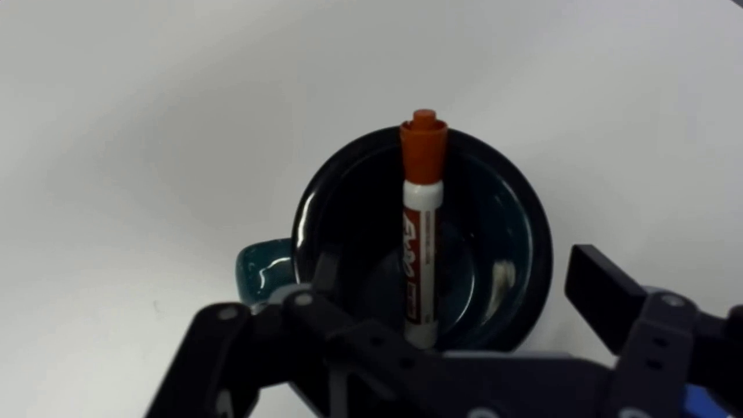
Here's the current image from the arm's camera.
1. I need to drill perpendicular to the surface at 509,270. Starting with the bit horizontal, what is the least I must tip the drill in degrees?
Roughly 17°.
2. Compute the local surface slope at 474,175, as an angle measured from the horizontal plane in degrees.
Roughly 66°.
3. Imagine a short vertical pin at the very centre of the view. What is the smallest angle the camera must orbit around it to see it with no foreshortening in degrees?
Roughly 72°.
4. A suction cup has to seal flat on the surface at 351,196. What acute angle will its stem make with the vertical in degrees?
Roughly 61°.
